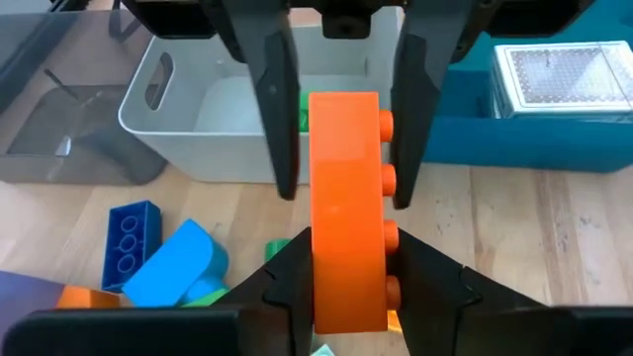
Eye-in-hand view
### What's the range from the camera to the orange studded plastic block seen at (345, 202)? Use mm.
Maybe 86 mm.

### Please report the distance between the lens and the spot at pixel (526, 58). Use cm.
23.4 cm or so.

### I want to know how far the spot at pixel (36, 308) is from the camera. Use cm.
Close to 20.0 cm.

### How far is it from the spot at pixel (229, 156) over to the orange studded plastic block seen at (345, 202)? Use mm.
They're about 162 mm apart.

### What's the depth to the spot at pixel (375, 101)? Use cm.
About 9.0 cm from the camera.

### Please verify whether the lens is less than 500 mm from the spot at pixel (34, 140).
Yes.

